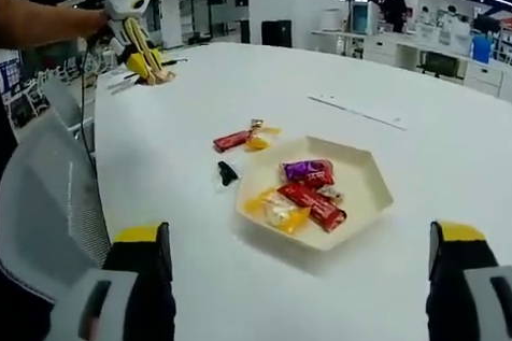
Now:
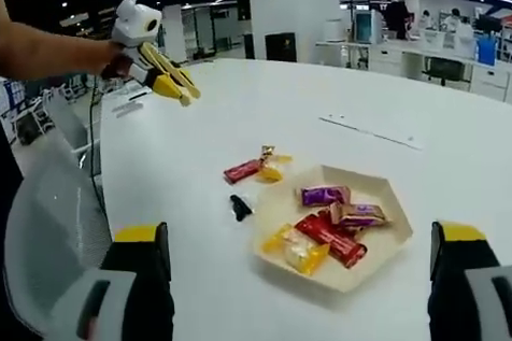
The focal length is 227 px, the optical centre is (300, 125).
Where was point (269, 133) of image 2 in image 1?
[258, 109]
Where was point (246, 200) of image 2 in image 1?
[234, 166]
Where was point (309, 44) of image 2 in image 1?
[305, 32]
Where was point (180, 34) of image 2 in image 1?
[176, 19]
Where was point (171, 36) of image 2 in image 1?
[167, 19]
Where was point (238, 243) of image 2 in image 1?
[223, 204]
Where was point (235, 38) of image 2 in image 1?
[231, 24]
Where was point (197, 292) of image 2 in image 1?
[179, 250]
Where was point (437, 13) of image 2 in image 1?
[435, 10]
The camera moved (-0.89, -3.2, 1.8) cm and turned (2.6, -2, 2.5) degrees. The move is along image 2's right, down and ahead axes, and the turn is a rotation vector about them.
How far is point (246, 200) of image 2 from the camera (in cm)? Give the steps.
Same point in image 1: (234, 166)
Lens distortion: too large to triangulate
Depth ~ 35.1 cm
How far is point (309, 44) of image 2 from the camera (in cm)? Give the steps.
Same point in image 1: (305, 32)
Lens distortion: too large to triangulate
Depth ~ 303.6 cm
